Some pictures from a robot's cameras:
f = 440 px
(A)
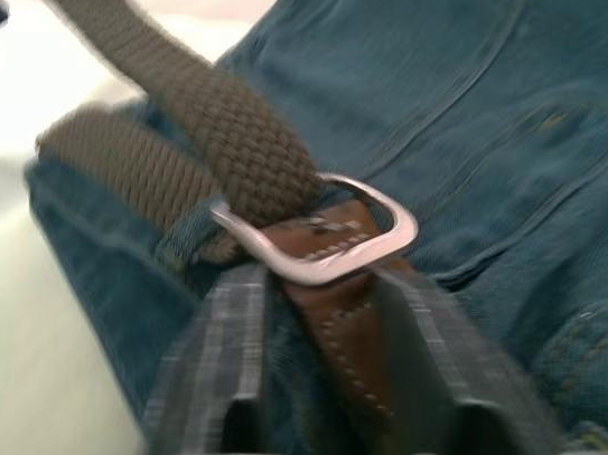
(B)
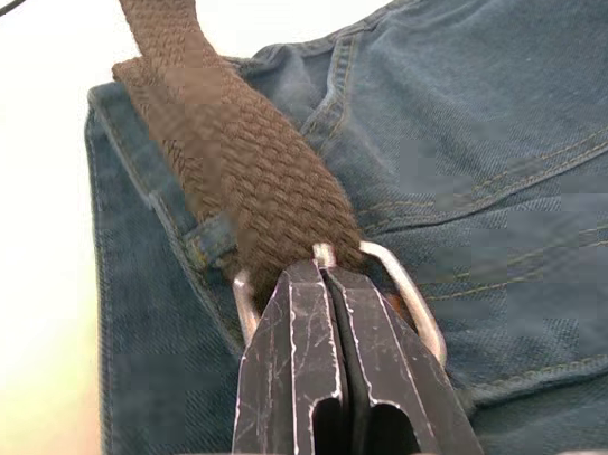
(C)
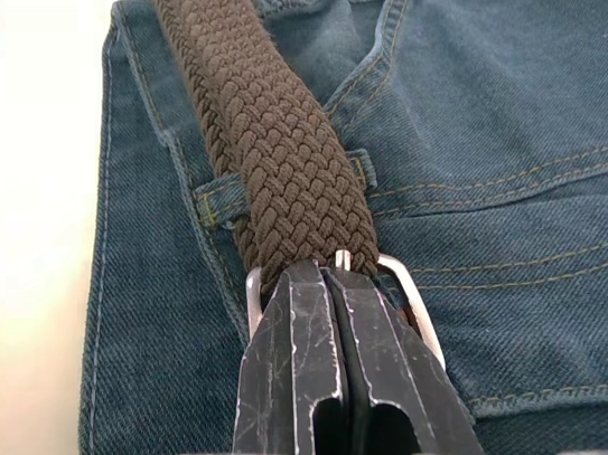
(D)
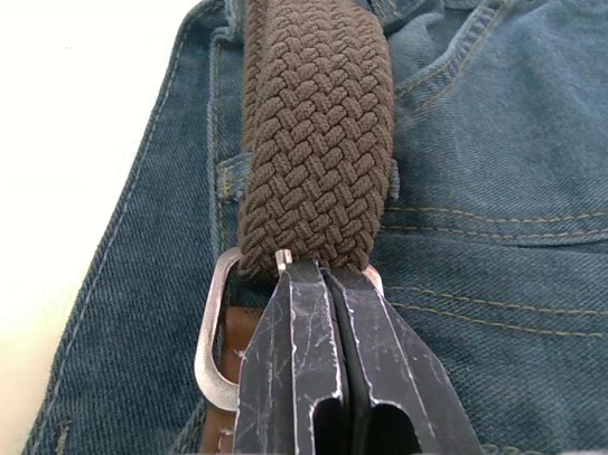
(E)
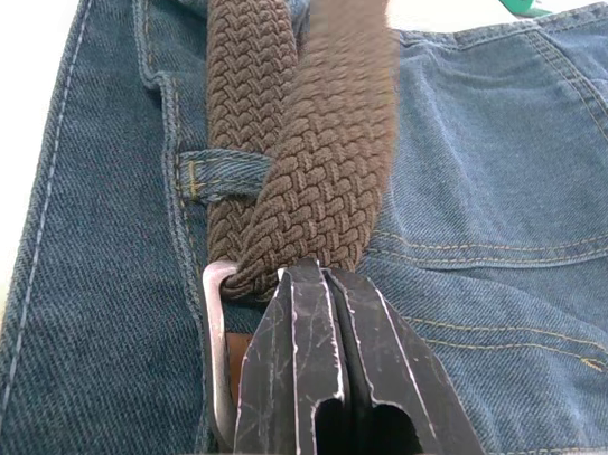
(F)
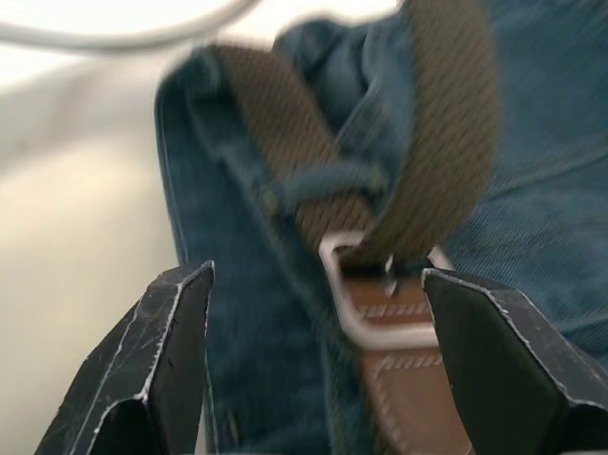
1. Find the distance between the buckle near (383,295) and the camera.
About 10.7 centimeters.
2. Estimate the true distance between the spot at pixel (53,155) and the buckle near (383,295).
About 16.0 centimeters.
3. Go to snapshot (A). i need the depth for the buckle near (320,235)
About 10.1 centimeters.
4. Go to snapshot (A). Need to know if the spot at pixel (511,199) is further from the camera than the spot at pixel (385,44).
Nope.
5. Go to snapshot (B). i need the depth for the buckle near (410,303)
About 10.5 centimeters.
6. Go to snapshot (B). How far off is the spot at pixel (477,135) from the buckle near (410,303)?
About 10.4 centimeters.
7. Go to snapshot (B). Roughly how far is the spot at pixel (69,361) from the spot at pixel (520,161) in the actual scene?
About 16.7 centimeters.
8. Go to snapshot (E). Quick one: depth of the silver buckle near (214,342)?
About 9.3 centimeters.
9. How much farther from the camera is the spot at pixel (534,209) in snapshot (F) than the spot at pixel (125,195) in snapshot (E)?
8.3 centimeters.
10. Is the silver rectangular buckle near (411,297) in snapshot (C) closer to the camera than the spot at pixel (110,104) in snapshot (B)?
Yep.
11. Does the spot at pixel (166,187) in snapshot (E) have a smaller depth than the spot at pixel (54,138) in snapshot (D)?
Yep.
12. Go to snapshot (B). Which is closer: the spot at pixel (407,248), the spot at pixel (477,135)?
The spot at pixel (407,248).
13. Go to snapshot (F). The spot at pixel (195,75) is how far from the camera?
About 18.1 centimeters.
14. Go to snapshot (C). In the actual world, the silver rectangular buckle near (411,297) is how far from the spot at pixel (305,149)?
About 4.7 centimeters.
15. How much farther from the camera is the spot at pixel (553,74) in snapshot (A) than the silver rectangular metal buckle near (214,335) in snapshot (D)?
9.6 centimeters.
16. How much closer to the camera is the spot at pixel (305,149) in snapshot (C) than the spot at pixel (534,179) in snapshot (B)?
4.5 centimeters.
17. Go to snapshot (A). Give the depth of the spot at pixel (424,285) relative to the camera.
About 8.1 centimeters.
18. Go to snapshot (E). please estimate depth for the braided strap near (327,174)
About 10.2 centimeters.
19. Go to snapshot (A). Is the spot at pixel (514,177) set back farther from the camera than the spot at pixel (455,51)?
Nope.
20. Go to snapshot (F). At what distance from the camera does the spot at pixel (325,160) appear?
About 16.2 centimeters.
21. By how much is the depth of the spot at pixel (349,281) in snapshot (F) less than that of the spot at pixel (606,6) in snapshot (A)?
8.9 centimeters.
